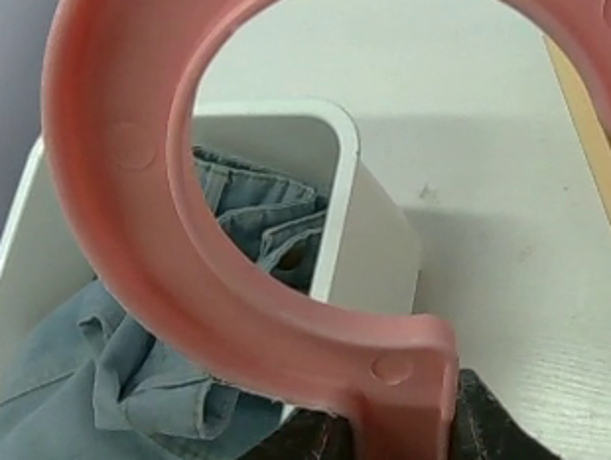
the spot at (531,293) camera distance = 0.526m
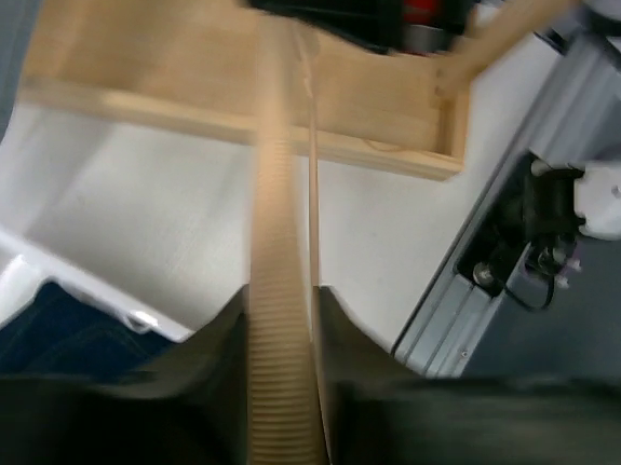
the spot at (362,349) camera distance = 0.088m
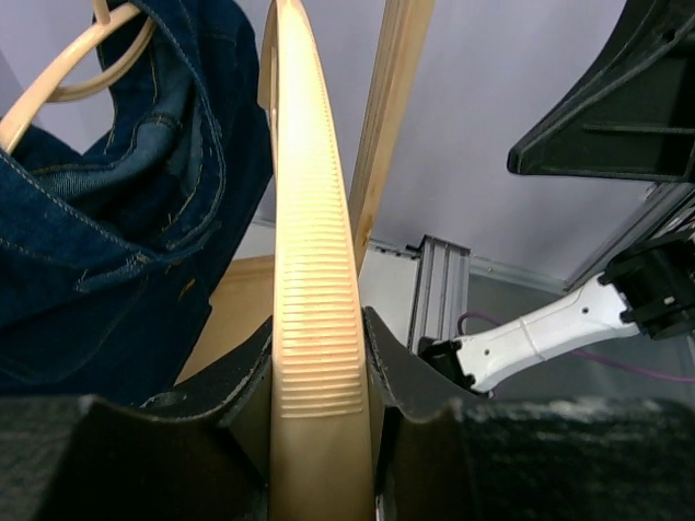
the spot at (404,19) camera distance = 0.299m
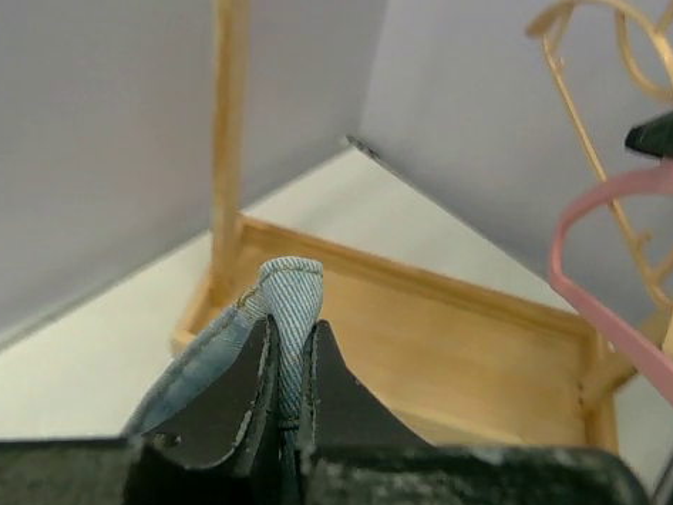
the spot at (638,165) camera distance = 0.795m
